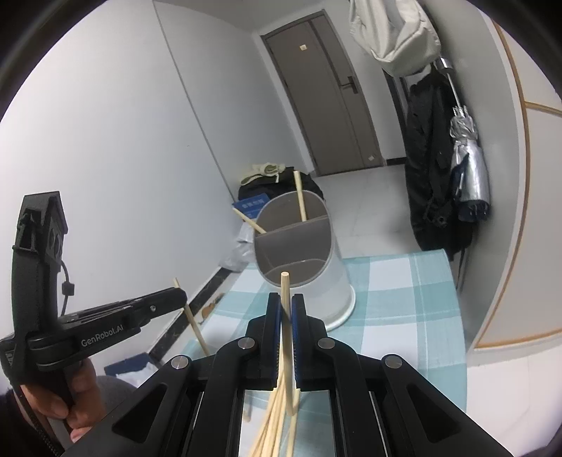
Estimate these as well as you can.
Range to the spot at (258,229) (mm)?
302 mm
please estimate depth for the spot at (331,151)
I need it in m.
2.397 m
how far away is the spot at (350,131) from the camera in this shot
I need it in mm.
2143 mm
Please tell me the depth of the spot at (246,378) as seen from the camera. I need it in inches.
2.5 in
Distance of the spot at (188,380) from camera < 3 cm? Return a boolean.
false
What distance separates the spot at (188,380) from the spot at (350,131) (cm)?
258.3 cm
